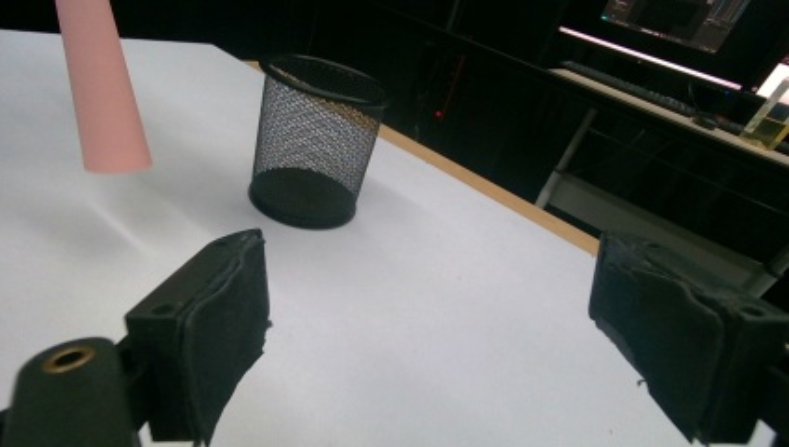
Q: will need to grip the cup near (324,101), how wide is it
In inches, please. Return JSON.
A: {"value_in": 3.0}
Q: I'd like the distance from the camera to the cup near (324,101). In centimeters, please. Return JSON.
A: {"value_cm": 23.9}
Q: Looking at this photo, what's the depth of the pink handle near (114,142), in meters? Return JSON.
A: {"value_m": 0.193}
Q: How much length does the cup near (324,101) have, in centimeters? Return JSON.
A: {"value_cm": 12.8}
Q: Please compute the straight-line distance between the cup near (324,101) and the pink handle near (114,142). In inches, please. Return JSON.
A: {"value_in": 4.3}
